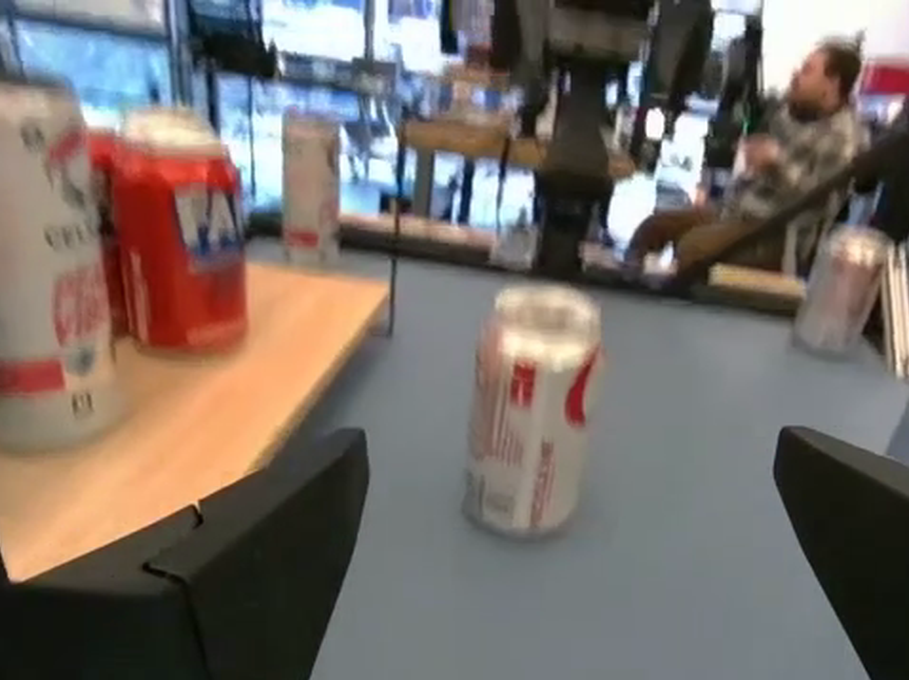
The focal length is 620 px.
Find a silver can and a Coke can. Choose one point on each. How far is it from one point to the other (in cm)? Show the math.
Silver can: pixel (854, 253), depth ≈ 62.0 cm
Coke can: pixel (537, 352), depth ≈ 29.7 cm
Difference across the image ≈ 34.8 cm
Depth difference = 62.0 - 29.7 = 32.3 cm
Straight-line distance = sqrt(difference across the image^2 + depth difference^2) = sqrt(34.8^2 + 32.3^2) = 47.5 cm
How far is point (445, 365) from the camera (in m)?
0.523
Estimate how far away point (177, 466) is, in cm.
28.7
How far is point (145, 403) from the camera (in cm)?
32.7
